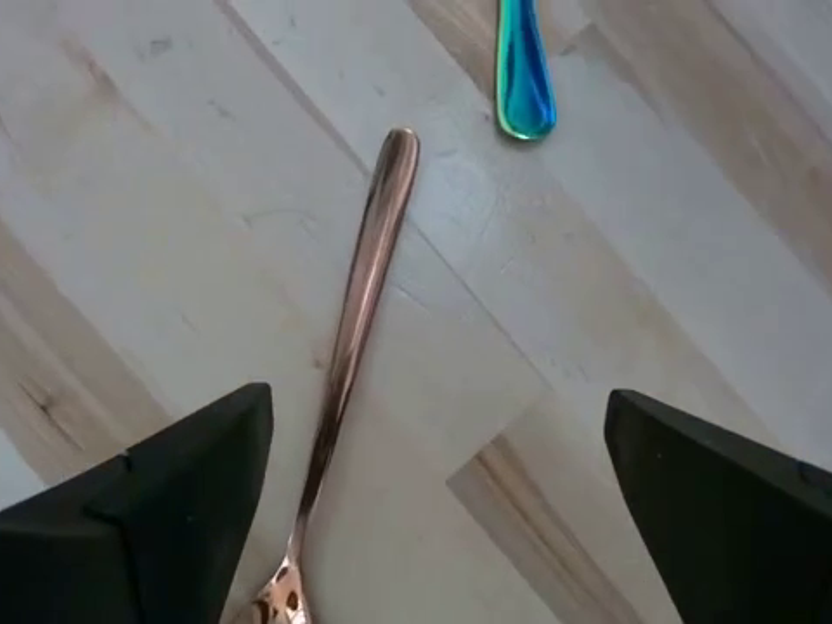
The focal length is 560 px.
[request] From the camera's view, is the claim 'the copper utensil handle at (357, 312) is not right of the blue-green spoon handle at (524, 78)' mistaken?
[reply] no
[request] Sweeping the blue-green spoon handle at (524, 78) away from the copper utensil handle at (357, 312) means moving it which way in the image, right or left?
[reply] right
